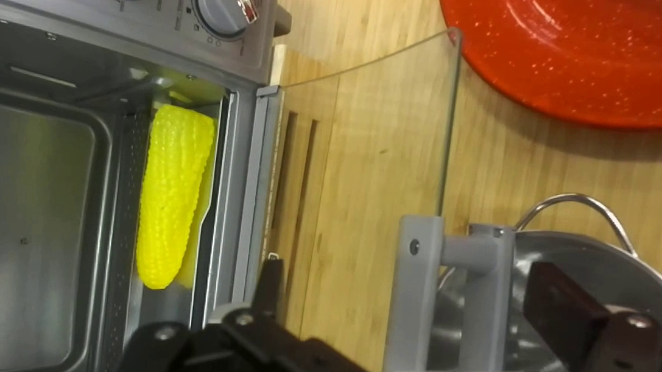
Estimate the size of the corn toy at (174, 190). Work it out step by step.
True size ≈ 15.8 cm
Endpoints: (159, 289), (187, 109)
Apparent size = sqrt((187 - 159)^2 + (289 - 109)^2) = 182 px
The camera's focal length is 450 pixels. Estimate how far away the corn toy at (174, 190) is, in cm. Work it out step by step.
Depth = focal length * true size / apparent size = 450 * 15.8 / 182 = 39.1 cm
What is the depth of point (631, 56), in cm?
21.9
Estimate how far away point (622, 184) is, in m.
0.223
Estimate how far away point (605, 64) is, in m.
0.224
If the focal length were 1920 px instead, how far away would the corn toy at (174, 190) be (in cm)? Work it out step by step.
Depth = focal length * true size / apparent size = 1920 * 15.8 / 182 = 166.7 cm
